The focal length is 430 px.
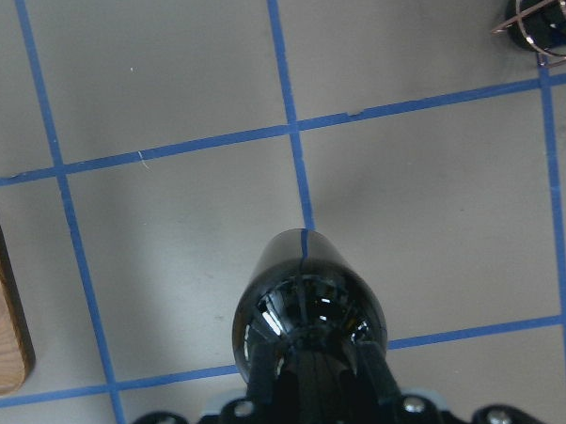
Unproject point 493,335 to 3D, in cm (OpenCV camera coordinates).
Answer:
(21.8, 12.8, 45.0)

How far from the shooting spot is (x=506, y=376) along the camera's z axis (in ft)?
1.495

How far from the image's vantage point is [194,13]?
0.414 m

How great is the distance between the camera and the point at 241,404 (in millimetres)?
114

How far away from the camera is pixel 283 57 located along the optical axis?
1.369 feet

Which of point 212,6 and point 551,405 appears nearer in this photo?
point 212,6

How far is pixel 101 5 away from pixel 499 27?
0.376m

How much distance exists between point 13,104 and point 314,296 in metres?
0.402

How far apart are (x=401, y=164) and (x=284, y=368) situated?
0.320 m

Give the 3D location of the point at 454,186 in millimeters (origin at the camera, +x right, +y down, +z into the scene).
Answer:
(170, -25, 429)

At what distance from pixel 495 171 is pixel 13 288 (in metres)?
0.512

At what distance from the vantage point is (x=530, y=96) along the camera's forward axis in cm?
41.3

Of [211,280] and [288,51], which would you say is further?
[211,280]

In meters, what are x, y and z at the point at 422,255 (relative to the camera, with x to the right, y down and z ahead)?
(0.142, 0.044, 0.440)

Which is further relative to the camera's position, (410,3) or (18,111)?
(18,111)

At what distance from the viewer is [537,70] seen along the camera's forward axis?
409 millimetres

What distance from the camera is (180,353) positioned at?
0.467 meters

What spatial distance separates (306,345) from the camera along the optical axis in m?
0.163

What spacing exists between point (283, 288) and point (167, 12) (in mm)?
334

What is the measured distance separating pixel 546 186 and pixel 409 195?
0.135 m

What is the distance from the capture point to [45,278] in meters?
0.461
